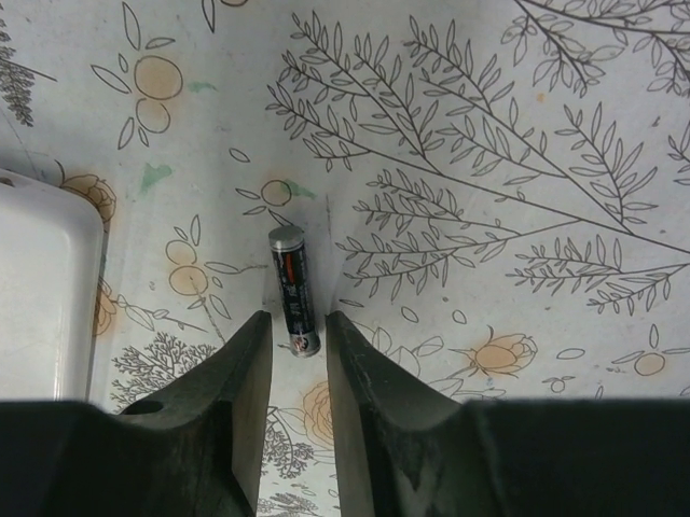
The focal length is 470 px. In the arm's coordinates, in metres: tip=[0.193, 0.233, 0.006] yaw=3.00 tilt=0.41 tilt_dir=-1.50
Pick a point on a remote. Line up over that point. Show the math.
Remote: at (2, 280)
Going straight down, the gripper lands at: (298, 320)
Offset right in the image ≈ -0.084 m
Offset up in the image ≈ 0.020 m
Image right, in the arm's axes = (cos(yaw), sin(yaw)) = (cos(3.00), sin(3.00)) = (-0.990, 0.141)
Image up, in the arm's axes = (-sin(yaw), cos(yaw)) = (-0.141, -0.990)
Move = offset right × image right + offset up × image up = -0.084 × (-0.990, 0.141) + 0.020 × (-0.141, -0.990) = (0.080, -0.032) m
Target = tip + move = (0.193, 0.233) + (0.080, -0.032) = (0.273, 0.201) m
Distance to move = √(0.080² + (-0.032)²) = 0.086 m
Already lined up (within 0.02 m)? 0.086 ≥ 0.02, so no
